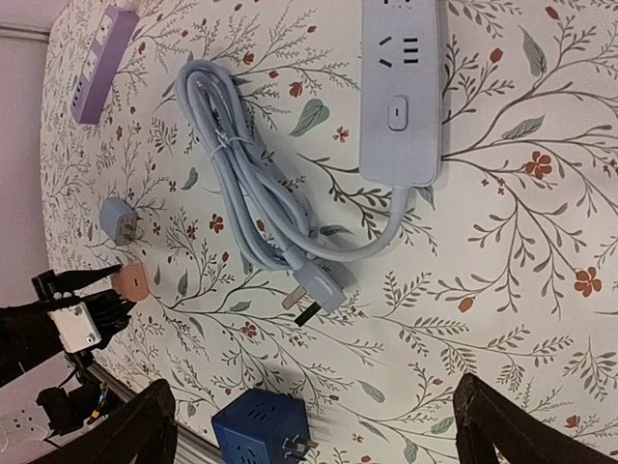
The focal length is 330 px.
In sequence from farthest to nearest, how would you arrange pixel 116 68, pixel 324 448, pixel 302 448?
pixel 116 68 → pixel 324 448 → pixel 302 448

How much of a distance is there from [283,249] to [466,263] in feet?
0.378

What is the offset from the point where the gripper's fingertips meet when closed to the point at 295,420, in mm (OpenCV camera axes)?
(-13, 106, 152)

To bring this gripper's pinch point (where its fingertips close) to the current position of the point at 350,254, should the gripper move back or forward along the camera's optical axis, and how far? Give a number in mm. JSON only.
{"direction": "forward", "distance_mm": 90}

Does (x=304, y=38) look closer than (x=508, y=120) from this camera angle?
No

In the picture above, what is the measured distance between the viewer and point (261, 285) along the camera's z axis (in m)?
0.261

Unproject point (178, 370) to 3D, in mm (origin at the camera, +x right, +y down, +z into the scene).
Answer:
(-157, 167, 347)

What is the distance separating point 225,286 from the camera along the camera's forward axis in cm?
28.2

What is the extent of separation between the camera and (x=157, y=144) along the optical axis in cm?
30.3

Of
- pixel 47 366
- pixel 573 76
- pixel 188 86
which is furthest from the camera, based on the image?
pixel 47 366

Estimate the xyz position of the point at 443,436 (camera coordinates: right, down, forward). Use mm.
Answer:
(100, 155, 201)

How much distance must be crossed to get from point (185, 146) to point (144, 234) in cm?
12.0

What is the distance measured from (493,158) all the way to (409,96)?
0.061 metres

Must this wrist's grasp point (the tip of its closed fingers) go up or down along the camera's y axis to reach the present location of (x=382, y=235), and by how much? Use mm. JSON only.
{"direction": "up", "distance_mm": 50}

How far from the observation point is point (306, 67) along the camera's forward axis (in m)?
0.214

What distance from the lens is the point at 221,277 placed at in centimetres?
28.2

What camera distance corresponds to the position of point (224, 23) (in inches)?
9.56

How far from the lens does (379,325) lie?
0.216 metres

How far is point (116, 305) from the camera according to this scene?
23.0cm

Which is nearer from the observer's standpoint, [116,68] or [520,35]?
[520,35]

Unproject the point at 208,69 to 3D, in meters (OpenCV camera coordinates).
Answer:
(-0.083, -0.130, 0.237)

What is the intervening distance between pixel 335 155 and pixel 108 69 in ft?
1.067

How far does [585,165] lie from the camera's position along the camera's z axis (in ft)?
0.455

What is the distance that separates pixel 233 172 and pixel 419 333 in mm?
165

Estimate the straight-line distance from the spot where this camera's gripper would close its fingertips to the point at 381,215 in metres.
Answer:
0.135

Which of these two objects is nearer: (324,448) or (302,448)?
(302,448)

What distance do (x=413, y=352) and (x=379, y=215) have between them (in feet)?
0.314
